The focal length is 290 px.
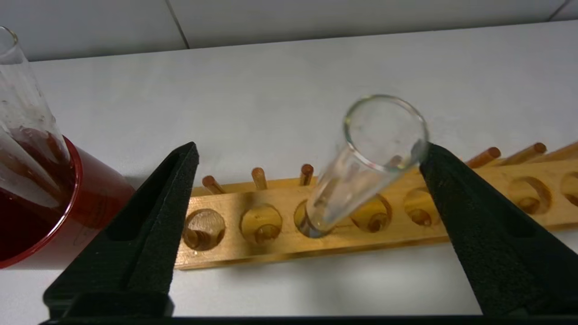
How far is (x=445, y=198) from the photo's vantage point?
10.0 cm

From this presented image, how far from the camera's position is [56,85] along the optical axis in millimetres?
300

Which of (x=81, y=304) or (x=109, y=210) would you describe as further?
(x=109, y=210)

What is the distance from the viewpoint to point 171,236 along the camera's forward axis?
0.09 meters

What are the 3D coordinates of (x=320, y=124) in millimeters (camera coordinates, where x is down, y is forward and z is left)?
(-34, 278, -33)

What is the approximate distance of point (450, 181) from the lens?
0.319 feet

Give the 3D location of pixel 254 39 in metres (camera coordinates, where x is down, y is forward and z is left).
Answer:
(-0.132, 0.316, 0.035)

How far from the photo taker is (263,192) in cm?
16.1

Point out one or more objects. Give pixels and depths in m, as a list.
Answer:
- dark red cup [97, 193]: 0.179 m

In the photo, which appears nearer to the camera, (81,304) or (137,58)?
(81,304)

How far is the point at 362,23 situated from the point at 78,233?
309mm

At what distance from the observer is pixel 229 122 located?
28.0 cm

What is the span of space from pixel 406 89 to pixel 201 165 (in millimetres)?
213

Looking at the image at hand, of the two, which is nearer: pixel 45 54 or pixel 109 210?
pixel 109 210

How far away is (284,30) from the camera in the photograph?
0.31 meters

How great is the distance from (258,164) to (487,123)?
0.728ft

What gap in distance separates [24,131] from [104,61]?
0.23 meters

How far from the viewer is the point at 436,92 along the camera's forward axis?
29.0 centimetres
